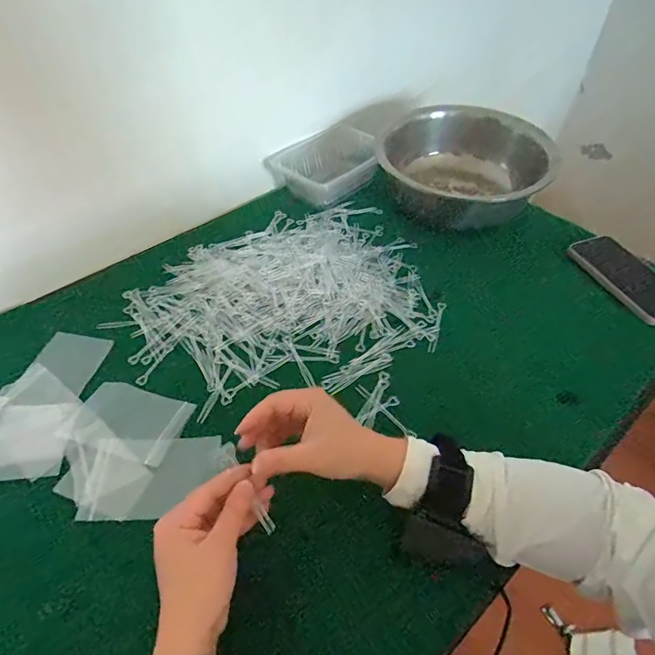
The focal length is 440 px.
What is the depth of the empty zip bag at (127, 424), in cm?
46.5
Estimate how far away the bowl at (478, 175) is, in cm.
70.7
